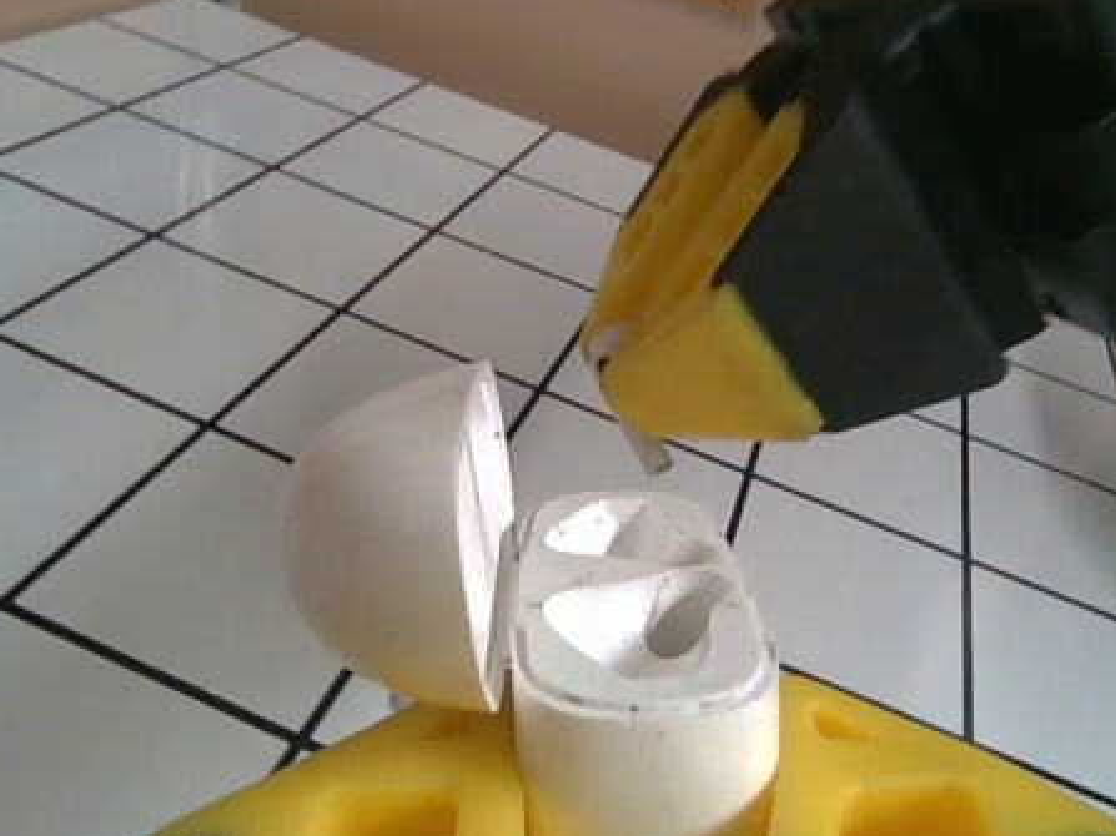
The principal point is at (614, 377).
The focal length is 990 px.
> Output the position of the lid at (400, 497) relative to the camera: x, y, z in meters, axes x right, y up, z backward.
-0.015, -0.008, -0.069
